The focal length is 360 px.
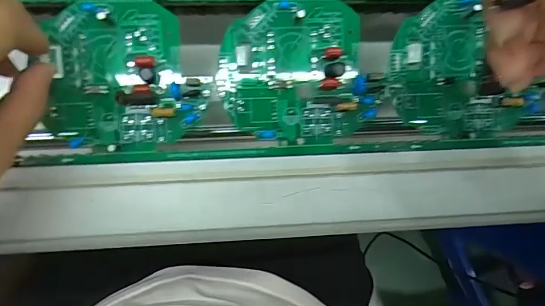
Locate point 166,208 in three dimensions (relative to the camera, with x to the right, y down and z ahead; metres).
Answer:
(-0.062, 0.033, 0.212)

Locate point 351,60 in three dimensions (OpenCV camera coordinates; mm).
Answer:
(47, -55, 217)

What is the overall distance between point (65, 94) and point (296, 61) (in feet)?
0.439

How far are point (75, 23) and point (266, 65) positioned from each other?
0.357 ft

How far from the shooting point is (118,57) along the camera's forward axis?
0.205 metres

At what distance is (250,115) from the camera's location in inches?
8.51

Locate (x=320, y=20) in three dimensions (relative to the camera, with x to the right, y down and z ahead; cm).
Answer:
(2.8, -7.8, 21.3)

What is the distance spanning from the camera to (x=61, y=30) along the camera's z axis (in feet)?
0.657

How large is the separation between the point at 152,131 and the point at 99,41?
0.058m

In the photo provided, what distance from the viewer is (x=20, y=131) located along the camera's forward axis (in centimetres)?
16.7

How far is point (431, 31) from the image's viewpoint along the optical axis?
0.717 feet

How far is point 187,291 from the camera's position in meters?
0.313

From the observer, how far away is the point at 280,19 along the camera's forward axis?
0.211 m

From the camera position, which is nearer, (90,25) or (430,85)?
(90,25)

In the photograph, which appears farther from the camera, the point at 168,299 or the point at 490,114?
the point at 168,299

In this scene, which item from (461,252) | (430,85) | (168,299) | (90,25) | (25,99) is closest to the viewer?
(25,99)

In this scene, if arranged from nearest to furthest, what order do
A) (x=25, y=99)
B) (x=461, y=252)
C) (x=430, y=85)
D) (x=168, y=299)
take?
(x=25, y=99) < (x=430, y=85) < (x=168, y=299) < (x=461, y=252)

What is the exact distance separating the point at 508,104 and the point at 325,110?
0.369ft

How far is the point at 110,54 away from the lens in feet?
0.672

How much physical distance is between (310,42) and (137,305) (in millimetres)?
255

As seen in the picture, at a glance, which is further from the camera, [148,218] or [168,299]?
[168,299]

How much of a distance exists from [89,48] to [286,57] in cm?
11.2

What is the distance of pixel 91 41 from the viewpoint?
0.203 meters
